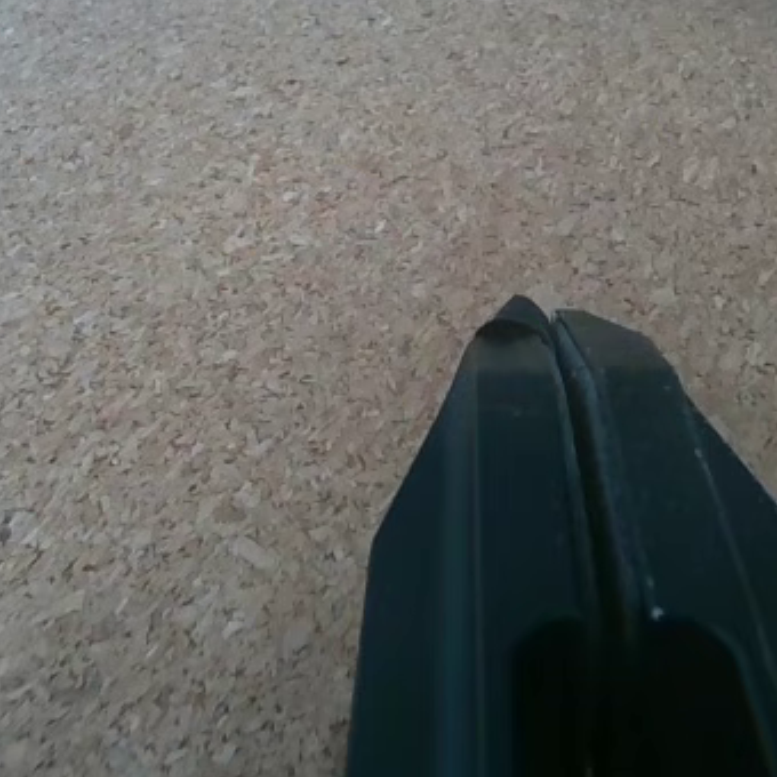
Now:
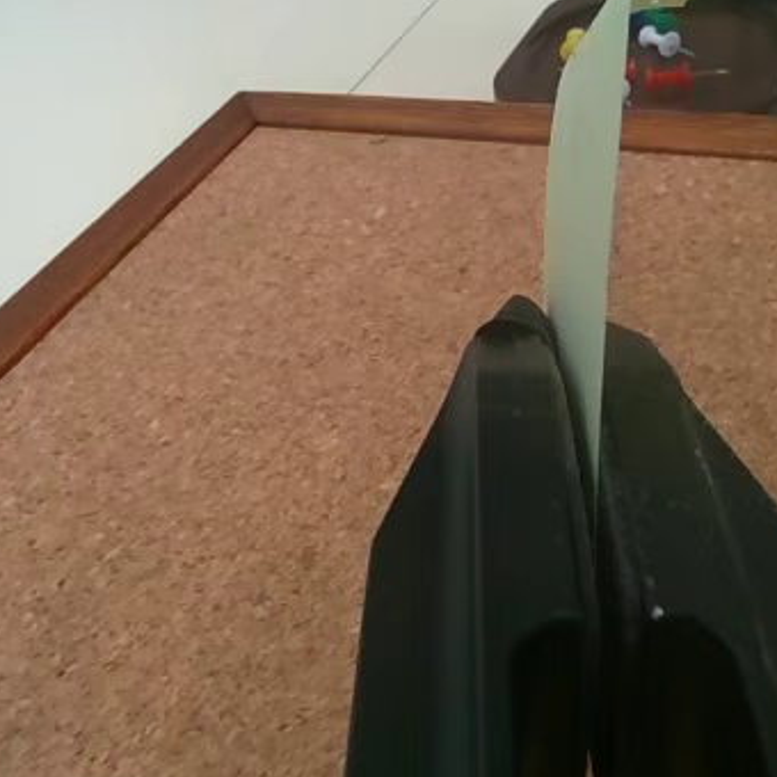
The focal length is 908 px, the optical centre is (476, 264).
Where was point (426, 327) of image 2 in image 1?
out of view
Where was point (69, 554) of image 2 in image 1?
out of view
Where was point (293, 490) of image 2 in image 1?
[129, 89]
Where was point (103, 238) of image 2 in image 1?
out of view
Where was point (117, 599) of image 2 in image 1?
out of view
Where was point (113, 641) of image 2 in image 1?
out of view
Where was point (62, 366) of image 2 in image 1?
out of view
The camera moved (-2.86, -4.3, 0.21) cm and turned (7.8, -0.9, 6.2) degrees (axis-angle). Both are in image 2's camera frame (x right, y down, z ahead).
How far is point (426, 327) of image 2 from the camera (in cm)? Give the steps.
In image 1: out of view, so can't triangulate
Estimated depth: about 19.2 cm
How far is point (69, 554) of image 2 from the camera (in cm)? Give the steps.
In image 1: out of view, so can't triangulate
Estimated depth: about 15.9 cm
